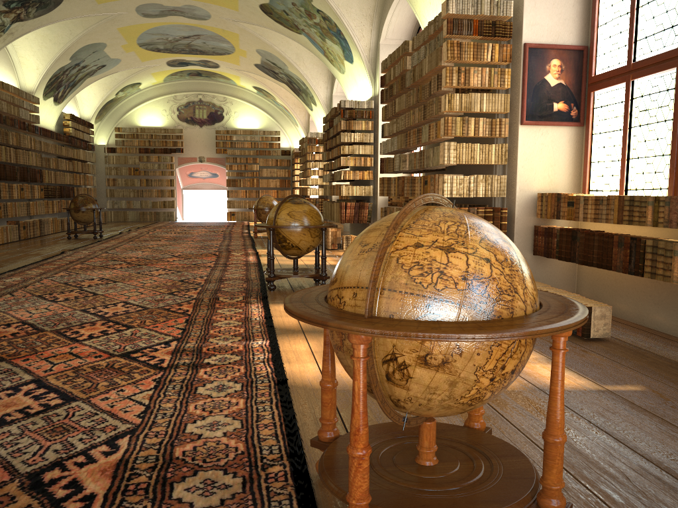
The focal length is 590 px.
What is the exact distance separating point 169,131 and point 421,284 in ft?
100.0

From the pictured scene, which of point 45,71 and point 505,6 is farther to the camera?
point 45,71

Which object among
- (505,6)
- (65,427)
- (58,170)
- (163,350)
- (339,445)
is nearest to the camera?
(339,445)

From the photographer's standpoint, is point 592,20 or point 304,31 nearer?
point 592,20

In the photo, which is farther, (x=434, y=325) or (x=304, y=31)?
(x=304, y=31)

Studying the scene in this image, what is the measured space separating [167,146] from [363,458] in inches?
1205

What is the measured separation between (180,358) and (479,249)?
139 inches

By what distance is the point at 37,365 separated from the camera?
15.9ft

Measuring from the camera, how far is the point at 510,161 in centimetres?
769

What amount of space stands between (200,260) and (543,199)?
7593 millimetres

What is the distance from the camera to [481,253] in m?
2.22

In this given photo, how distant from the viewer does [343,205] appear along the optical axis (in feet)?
49.7

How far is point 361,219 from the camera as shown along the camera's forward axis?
601 inches

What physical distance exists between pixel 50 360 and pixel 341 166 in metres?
11.2

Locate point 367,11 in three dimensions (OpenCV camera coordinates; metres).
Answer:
(0.69, -6.24, 14.40)

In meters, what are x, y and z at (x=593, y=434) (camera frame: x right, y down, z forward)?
(1.54, 1.02, 3.55)

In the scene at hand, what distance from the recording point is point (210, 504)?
2.68 metres

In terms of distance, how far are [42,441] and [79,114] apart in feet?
93.9

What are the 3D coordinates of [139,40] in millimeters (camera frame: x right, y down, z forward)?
(-7683, -8670, 22594)

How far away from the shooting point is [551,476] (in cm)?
229

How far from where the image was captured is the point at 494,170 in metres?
7.96

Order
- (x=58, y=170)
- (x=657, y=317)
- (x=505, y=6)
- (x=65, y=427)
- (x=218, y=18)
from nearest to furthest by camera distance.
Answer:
(x=65, y=427) → (x=657, y=317) → (x=505, y=6) → (x=218, y=18) → (x=58, y=170)

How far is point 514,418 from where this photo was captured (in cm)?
380
